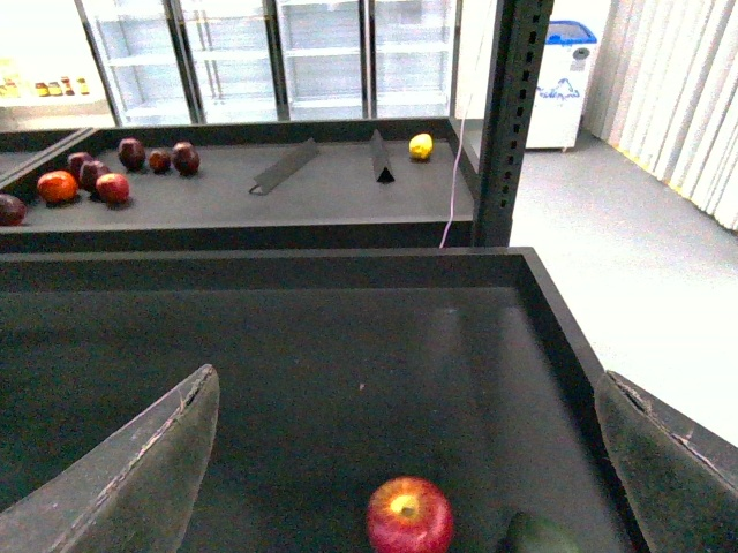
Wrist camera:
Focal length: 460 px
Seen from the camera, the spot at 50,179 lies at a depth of 116 cm.
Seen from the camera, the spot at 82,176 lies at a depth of 121 cm.
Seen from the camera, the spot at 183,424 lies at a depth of 8 cm.
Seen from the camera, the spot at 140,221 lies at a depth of 107 cm.
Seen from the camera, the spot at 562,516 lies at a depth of 48 cm.
